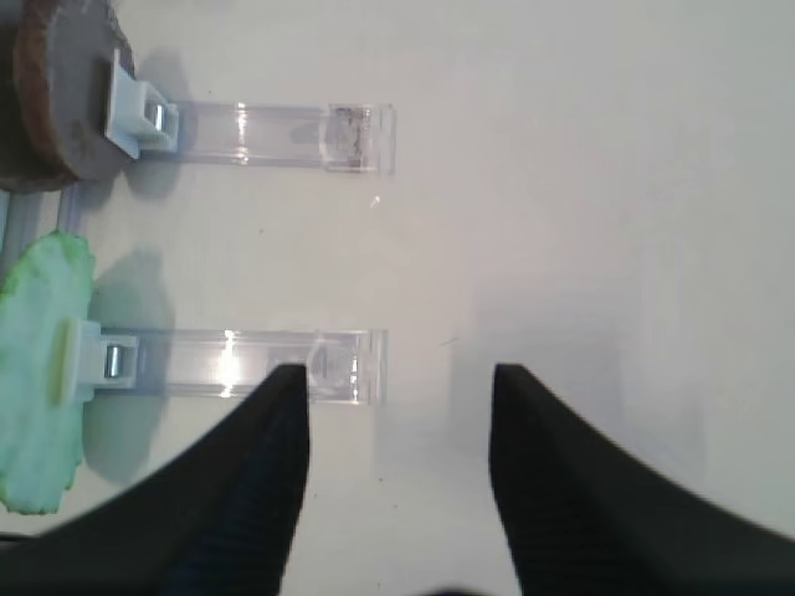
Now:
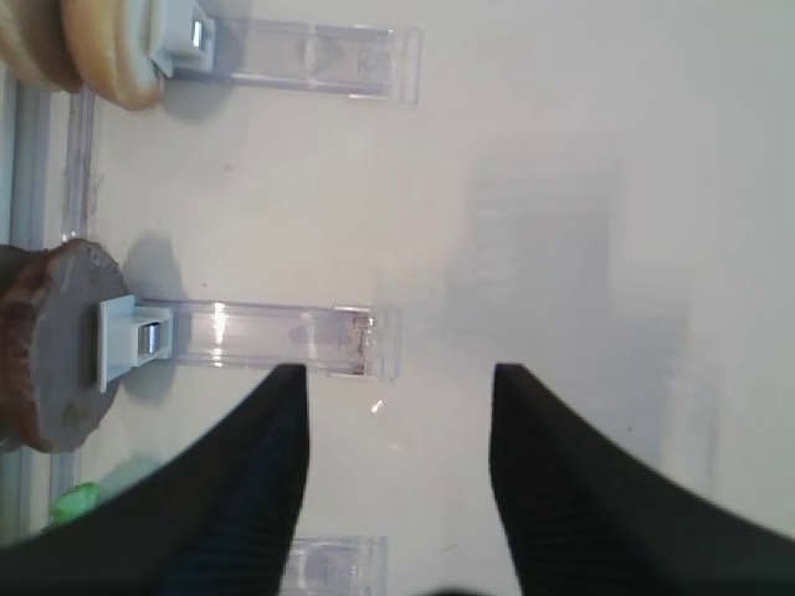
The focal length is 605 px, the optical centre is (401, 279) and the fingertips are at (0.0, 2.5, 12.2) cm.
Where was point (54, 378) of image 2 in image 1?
[66, 78]
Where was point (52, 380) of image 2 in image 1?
[65, 79]
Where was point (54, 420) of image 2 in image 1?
[63, 119]
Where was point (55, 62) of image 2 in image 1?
out of view
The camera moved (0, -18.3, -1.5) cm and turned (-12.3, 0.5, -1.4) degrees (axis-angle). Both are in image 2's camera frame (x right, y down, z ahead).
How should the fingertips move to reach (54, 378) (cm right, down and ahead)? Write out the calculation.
Match in image 1: (66, 78)
Lens distortion: small
Corrected for the turn = (66, 78) rotated by (12.3, -0.5, 1.4) degrees = (30, -91)
Parallax in y = -91 - 378 = -469 px
Pixels from centre = -91 - 279 = -370 px
Depth = (focal length * move down - pixels from centre * move ahead) / parallax = (605 * (-18.3) - (-370) * (-1.5)) / (-469) = (-11071.5 - 555) / (-469) = -11626.5 / (-469) = 24.8 cm
Right of the camera ≈ -14.0 cm
Down from the camera ≈ 4.0 cm
Offset = (right, down, depth) - fingertips = (-14.0, 4.0, 24.8) - (0.0, 2.5, 12.2) = (-14.0, 1.5, 12.6) cm
Between the fingers? no
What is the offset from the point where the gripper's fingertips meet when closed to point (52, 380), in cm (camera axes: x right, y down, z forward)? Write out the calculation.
Match in image 1: (65, 79)
Lens distortion: small
Corrected for the turn = (65, 79) rotated by (12.3, -0.5, 1.4) degrees = (29, -90)
Parallax in y = -90 - 380 = -470 px
Pixels from centre = -90 - 279 = -369 px
Depth = (focal length * move down - pixels from centre * move ahead) / parallax = (605 * (-18.3) - (-369) * (-1.5)) / (-470) = (-11071.5 - 553.5) / (-470) = -11625 / (-470) = 24.7 cm
Right of the camera ≈ -14.1 cm
Down from the camera ≈ 4.1 cm
Offset = (right, down, depth) - fingertips = (-14.1, 4.1, 24.7) - (0.0, 2.5, 12.2) = (-14.1, 1.6, 12.5) cm
Between the fingers? no
